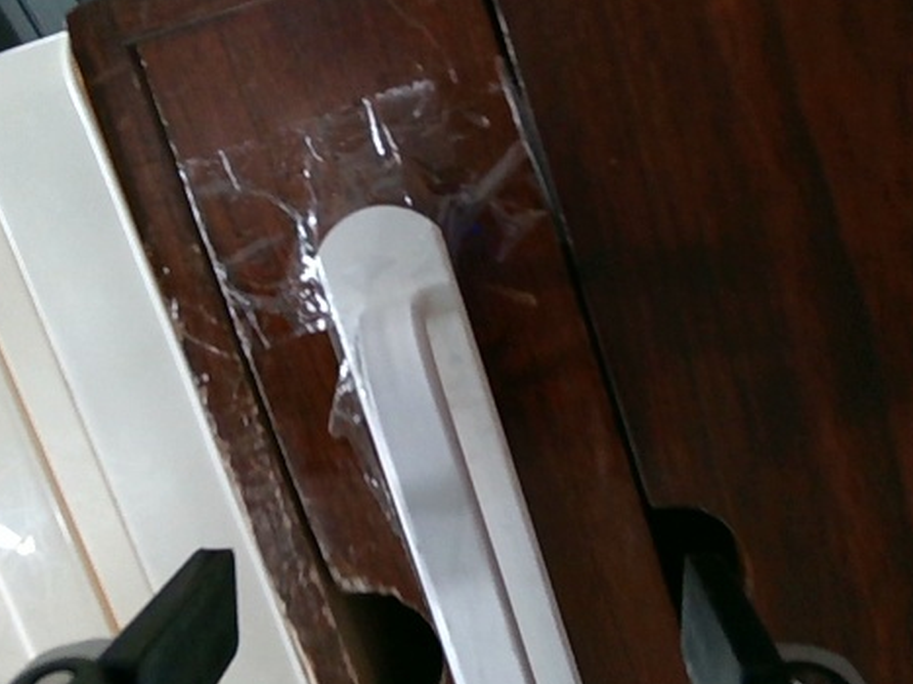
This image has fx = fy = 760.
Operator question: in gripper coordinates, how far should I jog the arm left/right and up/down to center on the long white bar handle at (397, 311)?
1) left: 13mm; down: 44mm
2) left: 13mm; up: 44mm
2)
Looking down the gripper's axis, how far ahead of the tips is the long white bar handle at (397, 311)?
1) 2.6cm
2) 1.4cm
2)
